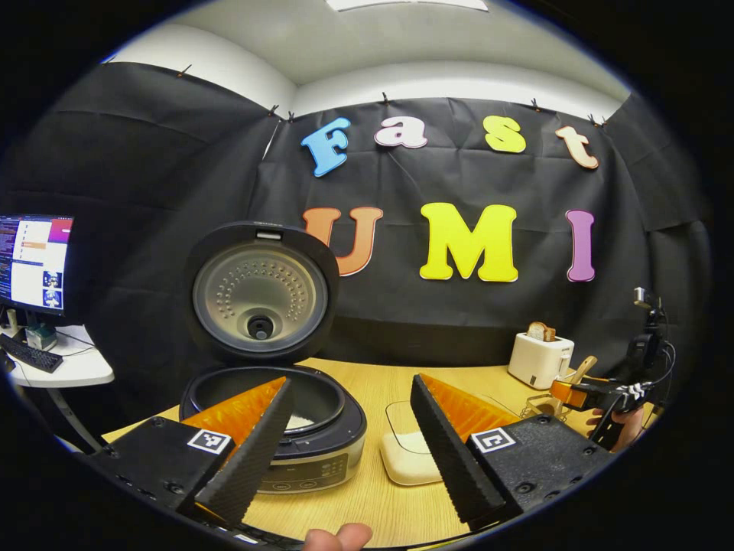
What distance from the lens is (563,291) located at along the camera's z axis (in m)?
0.603

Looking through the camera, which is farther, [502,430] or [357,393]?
[357,393]

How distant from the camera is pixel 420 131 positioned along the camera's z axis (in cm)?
78.0

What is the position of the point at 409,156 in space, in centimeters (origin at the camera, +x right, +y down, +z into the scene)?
(15.9, -49.3, 78.0)

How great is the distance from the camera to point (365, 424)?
205mm

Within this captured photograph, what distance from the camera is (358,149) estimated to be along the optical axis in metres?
0.843

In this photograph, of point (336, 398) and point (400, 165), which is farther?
point (400, 165)

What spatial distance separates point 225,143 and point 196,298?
0.921 m

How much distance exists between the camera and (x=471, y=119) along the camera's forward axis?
0.719 metres

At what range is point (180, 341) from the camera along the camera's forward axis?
26.21 inches

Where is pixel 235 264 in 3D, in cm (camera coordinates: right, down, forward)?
(-16.1, -1.6, 26.6)

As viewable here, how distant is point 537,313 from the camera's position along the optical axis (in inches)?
24.79

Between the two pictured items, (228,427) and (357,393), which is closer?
(228,427)

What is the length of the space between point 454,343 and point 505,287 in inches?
10.11

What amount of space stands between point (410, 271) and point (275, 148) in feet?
2.942

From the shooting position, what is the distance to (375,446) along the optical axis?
0.314 metres

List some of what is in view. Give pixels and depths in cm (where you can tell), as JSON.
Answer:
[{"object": "monitor", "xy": [30, 260]}, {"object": "small white desk", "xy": [73, 371]}, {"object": "rice cooker", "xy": [325, 446], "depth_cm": 15.6}]

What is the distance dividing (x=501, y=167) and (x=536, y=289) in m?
0.481
